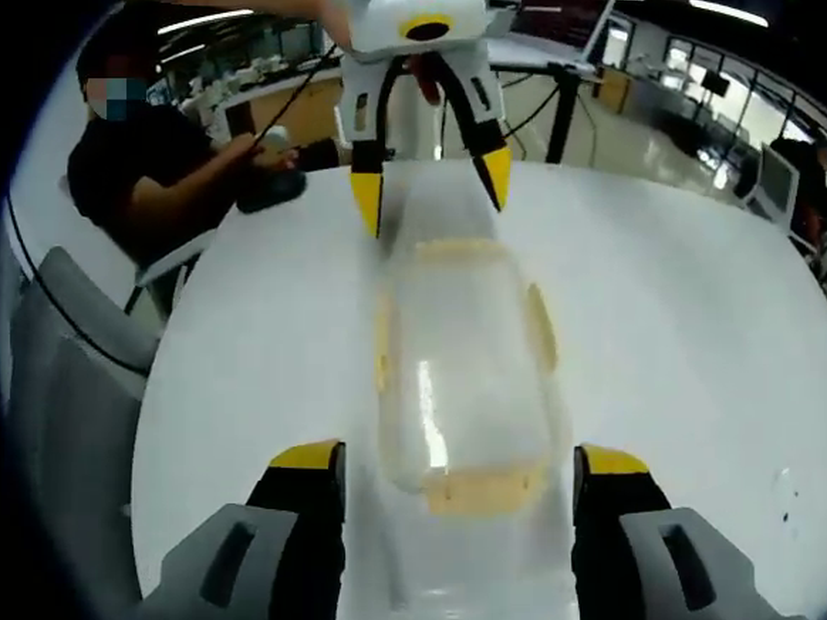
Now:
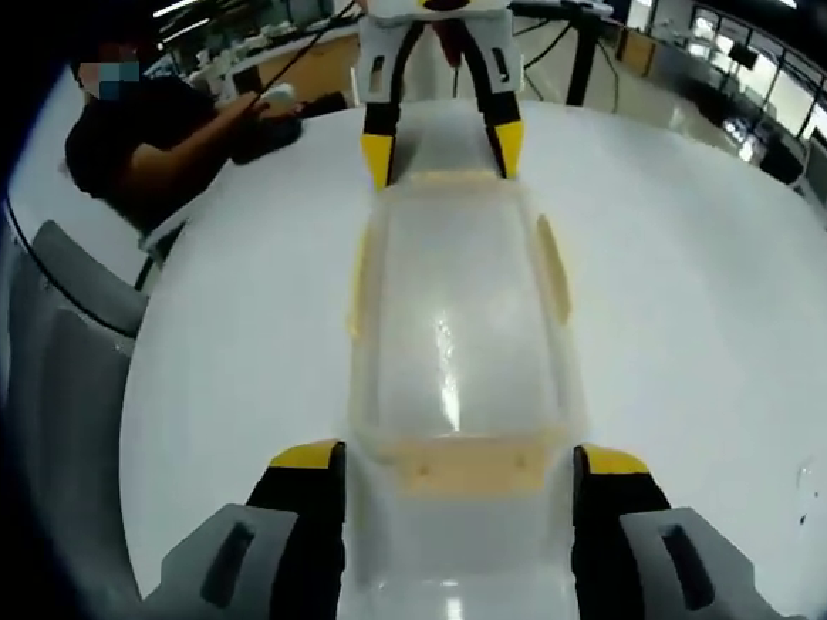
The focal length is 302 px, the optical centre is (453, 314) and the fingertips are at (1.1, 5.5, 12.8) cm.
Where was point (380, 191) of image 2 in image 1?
[372, 238]
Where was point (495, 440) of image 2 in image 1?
[500, 464]
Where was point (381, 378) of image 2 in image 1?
[402, 420]
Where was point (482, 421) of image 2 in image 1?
[488, 451]
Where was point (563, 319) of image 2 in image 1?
[551, 369]
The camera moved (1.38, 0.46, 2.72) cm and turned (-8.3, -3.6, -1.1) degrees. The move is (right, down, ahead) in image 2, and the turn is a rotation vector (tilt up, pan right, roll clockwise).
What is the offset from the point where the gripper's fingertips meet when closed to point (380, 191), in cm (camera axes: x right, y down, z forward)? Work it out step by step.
Match in image 1: (372, 238)
Lens distortion: too large to triangulate
Depth by eye ≈ 19.3 cm
Right of the camera ≈ -5.1 cm
Down from the camera ≈ -8.6 cm
From the fingertips = (right, down, depth) - fingertips = (-5.1, -8.6, 19.3) - (1.1, 5.5, 12.8) = (-6.2, -14.1, 6.5) cm
Between the fingers? no
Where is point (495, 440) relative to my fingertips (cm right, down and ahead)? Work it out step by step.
Match in image 1: (500, 464)
Lens distortion: too large to triangulate
Depth by eye ≈ 13.0 cm
Right of the camera ≈ 1.9 cm
Down from the camera ≈ 5.8 cm
From the fingertips = (right, down, depth) - fingertips = (1.9, 5.8, 13.0) - (1.1, 5.5, 12.8) = (0.8, 0.3, 0.2) cm
Between the fingers? yes
